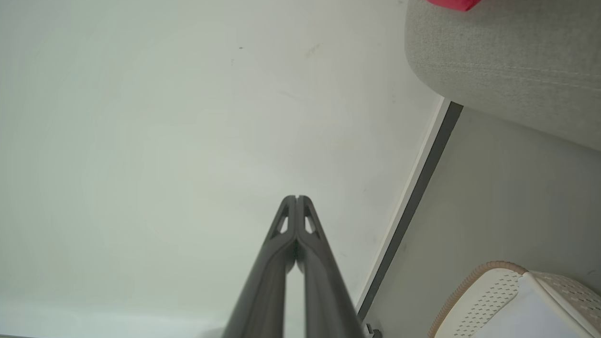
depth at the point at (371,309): 958 mm.
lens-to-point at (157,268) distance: 817 mm.
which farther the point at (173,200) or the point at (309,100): The point at (173,200).
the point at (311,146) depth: 658 mm.
